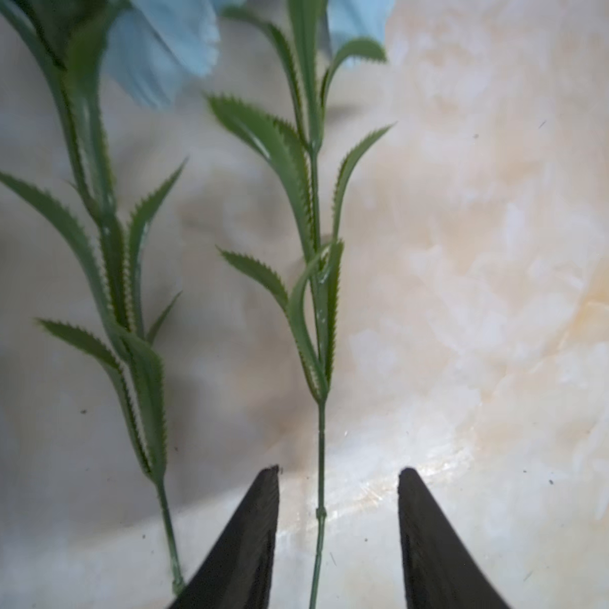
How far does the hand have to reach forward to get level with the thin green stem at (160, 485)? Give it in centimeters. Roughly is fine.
1 centimetre in the pointing direction.
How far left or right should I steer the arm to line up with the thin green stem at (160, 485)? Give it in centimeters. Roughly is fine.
Should be 6 centimetres left.
